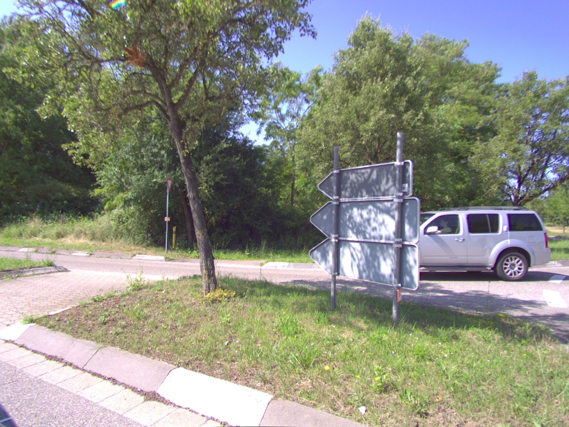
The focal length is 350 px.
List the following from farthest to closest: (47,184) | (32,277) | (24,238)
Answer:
(47,184)
(24,238)
(32,277)

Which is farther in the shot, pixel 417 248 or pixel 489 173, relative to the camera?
pixel 489 173

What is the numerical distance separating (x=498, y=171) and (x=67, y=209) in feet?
80.2

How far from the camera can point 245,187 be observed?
1617cm

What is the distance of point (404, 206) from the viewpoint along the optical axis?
414 cm

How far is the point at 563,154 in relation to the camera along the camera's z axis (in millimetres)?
14619

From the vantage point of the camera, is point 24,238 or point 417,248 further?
point 24,238

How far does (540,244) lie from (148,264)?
1098 cm

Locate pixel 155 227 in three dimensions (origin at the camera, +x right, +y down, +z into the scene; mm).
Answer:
(-6500, 690, 17463)

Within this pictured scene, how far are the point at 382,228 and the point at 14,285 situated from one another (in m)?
7.30

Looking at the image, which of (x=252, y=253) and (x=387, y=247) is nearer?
(x=387, y=247)

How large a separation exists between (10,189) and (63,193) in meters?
3.52

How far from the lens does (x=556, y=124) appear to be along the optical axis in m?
13.7

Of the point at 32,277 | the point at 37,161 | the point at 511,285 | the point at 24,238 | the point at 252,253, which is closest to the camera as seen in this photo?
the point at 32,277

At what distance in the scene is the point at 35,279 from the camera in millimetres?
7484

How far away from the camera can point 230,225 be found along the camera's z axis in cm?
2112

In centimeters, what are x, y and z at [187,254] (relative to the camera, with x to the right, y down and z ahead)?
(-393, 163, 1410)

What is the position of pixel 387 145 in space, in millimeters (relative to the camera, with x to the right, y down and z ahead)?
(3793, -2475, 13575)

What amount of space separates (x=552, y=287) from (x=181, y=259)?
10.8 metres

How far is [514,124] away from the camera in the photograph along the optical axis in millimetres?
14955

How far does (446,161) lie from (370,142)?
2.62 m

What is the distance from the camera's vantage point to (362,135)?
12.3 meters

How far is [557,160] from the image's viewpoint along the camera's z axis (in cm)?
1602
